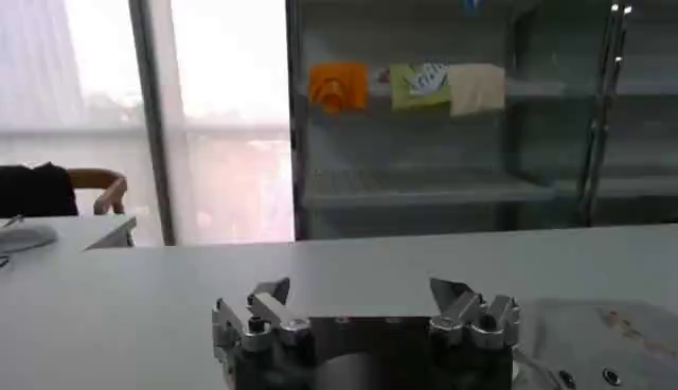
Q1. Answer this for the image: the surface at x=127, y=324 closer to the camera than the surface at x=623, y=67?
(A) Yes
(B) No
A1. A

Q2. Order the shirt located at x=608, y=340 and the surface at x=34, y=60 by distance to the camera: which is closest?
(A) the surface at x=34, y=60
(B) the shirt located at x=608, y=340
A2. B

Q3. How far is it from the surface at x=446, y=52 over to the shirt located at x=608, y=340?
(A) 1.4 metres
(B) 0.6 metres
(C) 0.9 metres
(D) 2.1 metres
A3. A

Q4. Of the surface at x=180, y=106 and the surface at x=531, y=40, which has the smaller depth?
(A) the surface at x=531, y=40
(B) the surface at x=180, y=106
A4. A

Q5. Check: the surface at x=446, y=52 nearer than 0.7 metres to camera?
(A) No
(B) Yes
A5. A

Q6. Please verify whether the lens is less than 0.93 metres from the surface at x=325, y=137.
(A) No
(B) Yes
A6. A

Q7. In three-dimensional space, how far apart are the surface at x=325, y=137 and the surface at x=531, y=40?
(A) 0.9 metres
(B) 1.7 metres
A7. A

